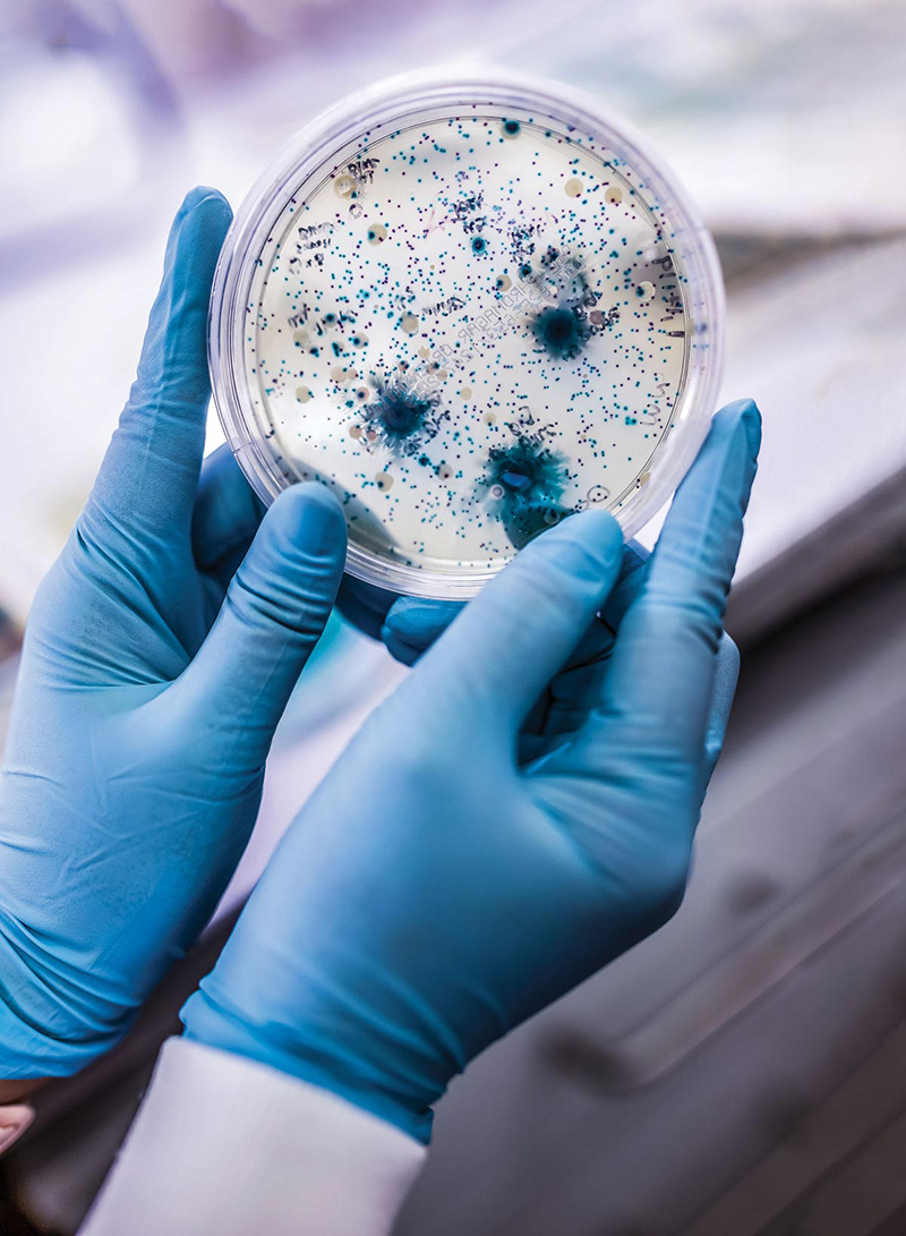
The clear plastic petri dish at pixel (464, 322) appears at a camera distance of 6.8 inches.
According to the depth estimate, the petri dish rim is 6.8 inches from the camera.
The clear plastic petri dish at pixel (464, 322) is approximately 3.8 inches in width.
